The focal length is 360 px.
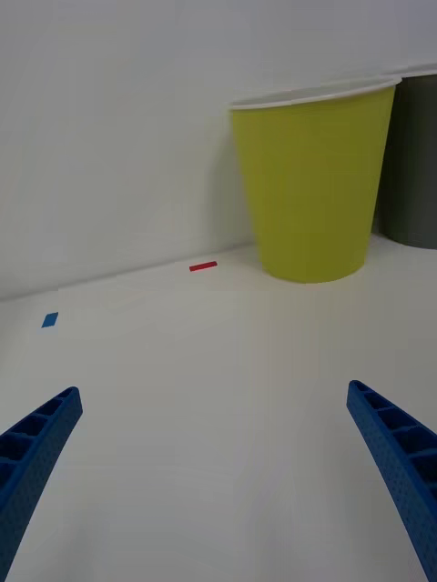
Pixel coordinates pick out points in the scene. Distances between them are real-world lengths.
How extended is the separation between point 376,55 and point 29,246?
602mm

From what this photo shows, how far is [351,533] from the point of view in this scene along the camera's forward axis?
224 millimetres

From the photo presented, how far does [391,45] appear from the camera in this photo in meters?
0.52

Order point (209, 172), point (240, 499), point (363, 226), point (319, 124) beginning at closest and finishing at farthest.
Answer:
point (240, 499)
point (319, 124)
point (363, 226)
point (209, 172)

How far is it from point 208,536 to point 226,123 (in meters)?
0.51

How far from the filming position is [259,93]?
0.52 metres

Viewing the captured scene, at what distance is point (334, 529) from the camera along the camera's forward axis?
0.748ft

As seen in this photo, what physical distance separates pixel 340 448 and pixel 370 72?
536mm

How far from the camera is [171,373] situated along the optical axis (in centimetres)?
38.7

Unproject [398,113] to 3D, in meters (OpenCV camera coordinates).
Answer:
(0.232, -0.230, 0.453)

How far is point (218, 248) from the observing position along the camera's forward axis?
632 millimetres

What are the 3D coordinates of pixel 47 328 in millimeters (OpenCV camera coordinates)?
(-241, 51, 506)

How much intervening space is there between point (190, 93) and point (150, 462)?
18.48 inches

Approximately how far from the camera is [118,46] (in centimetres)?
45.8

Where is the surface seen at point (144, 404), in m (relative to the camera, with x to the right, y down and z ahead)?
(-0.073, 0.111, 0.355)

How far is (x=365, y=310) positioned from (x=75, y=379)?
1.142 feet

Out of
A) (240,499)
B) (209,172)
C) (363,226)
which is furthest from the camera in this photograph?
(209,172)

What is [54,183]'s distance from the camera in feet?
1.72

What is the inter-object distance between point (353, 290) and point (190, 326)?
21.7 cm

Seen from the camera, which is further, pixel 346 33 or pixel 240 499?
pixel 346 33

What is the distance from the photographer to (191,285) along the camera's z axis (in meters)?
0.55

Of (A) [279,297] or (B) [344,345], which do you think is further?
(A) [279,297]

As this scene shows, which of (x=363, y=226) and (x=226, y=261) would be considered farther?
(x=226, y=261)
